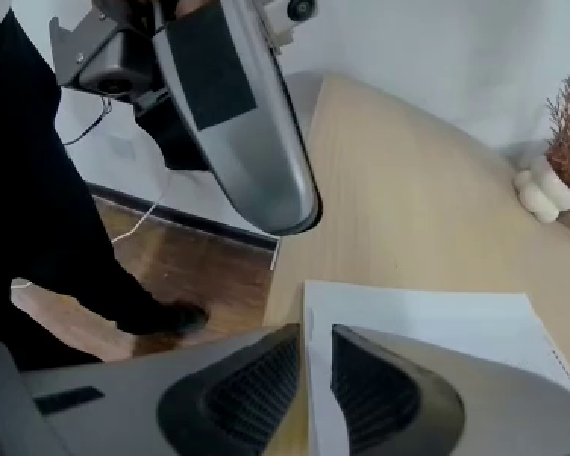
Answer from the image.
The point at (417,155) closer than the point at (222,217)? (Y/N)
Y
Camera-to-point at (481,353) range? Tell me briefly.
Roughly 121 mm from the viewpoint.
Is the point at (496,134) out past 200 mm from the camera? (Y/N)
Y
